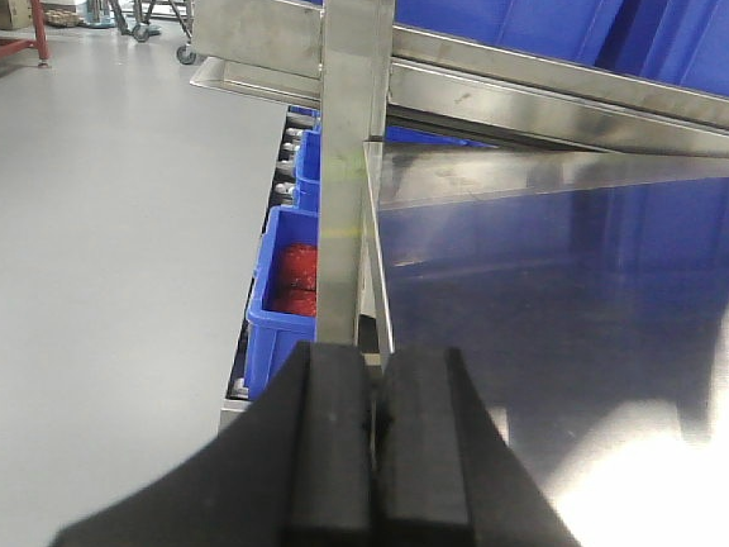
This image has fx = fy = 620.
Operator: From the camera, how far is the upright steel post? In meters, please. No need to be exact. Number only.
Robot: 0.63
